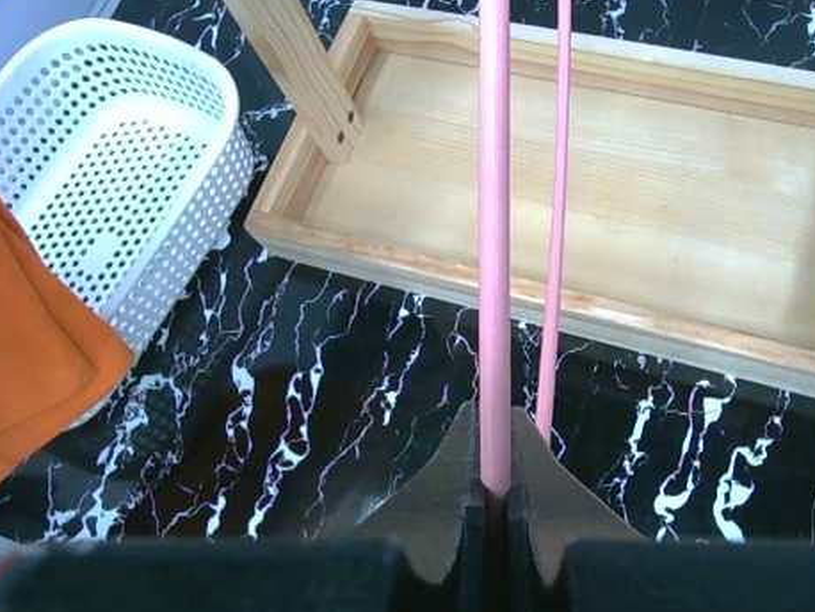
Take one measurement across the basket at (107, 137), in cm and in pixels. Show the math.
True span: about 22.5 cm
Edges: (21, 52), (215, 246)
Span in pixels = sqrt((215 - 21)^2 + (246 - 52)^2) = 274 px
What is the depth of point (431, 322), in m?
0.555
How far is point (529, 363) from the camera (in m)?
0.532
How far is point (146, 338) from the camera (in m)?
0.579
